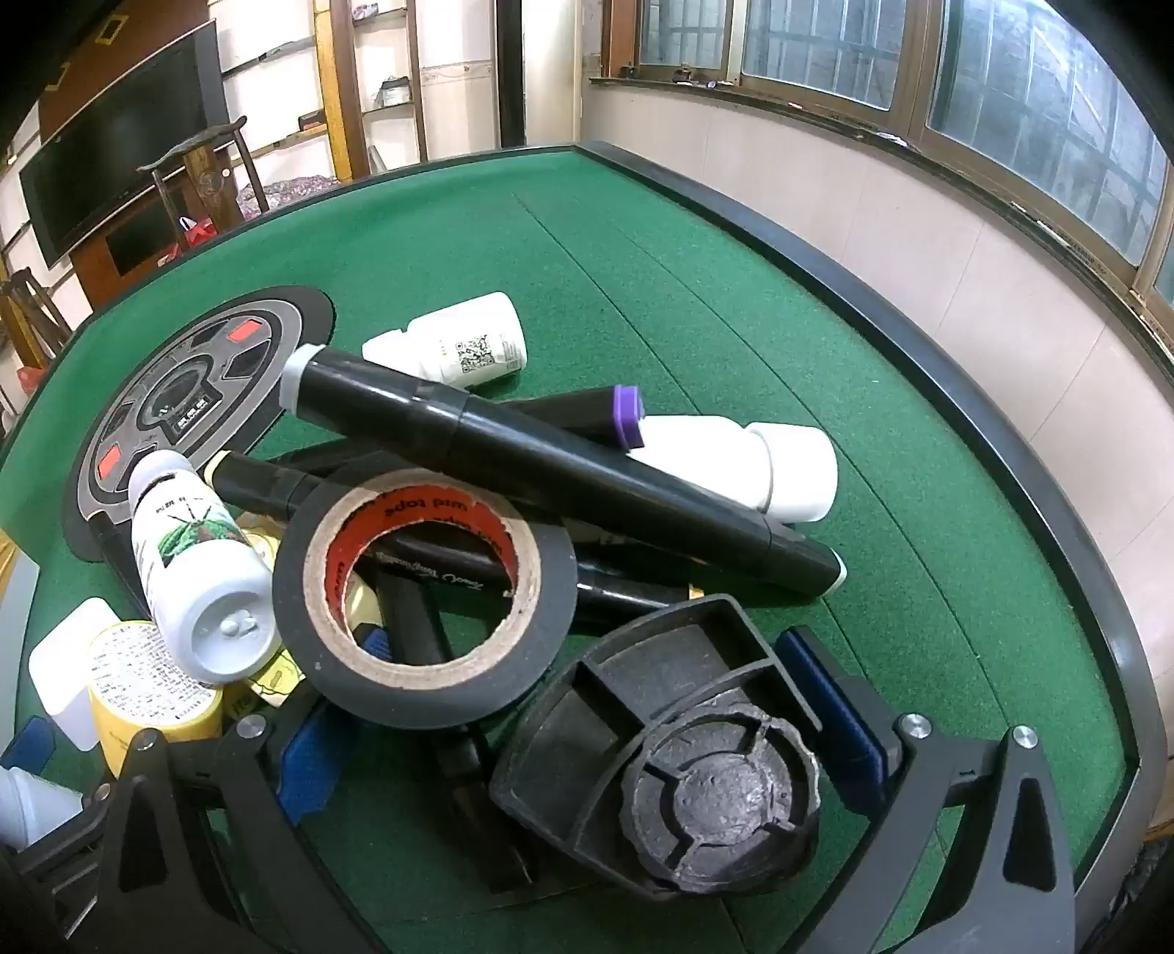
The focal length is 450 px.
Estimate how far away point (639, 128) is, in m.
1.261
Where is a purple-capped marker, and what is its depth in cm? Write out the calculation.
Pixel: (626, 415)
Endpoints: (628, 386), (628, 451)
Span in the image = 451 - 386 = 65 px
Actual span: about 1.4 cm
Depth = focal length * actual span / span in the image = 450 * 1.4 / 65 = 9.7 cm
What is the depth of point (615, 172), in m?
0.402
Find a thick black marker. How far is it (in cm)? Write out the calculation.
Pixel: (558, 470)
Endpoints: (550, 510), (577, 435)
Span in the image = sqrt((577 - 550)^2 + (510 - 435)^2) = 80 px
Actual span: about 1.6 cm
Depth = focal length * actual span / span in the image = 450 * 1.6 / 80 = 9.0 cm
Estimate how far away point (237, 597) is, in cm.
7.2
